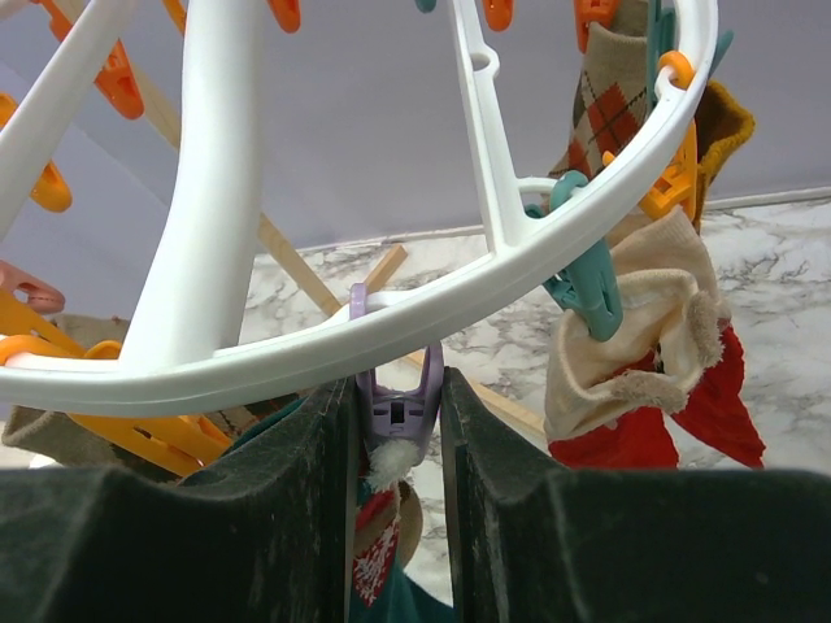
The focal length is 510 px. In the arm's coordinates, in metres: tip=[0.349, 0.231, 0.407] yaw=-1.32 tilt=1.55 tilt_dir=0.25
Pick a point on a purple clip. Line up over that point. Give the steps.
Purple clip: pixel (394, 414)
Where the gripper would land: (591, 603)
Error right in the picture ≈ 0.000 m
Error up in the picture ≈ -0.012 m, after correcting for the viewing angle (in raw pixels, the point is above the landing spot)
Picture right, in the arm's axes = (cos(yaw), sin(yaw)) = (cos(-1.32), sin(-1.32)) = (0.248, -0.969)
Picture up, in the arm's axes = (-sin(yaw), cos(yaw)) = (0.969, 0.248)
Move = error right * picture right + error up * picture up = 0.000 * (0.248, -0.969) + (-0.012) * (0.969, 0.248) = (-0.012, -0.003) m
Target = tip + move = (0.349, 0.231) + (-0.012, -0.003) = (0.337, 0.228) m
Distance to move = sqrt((-0.012)^2 + (-0.003)^2) = 0.012 m
Lined up to begin with (within 0.02 m)? 0.012 < 0.02, so yes
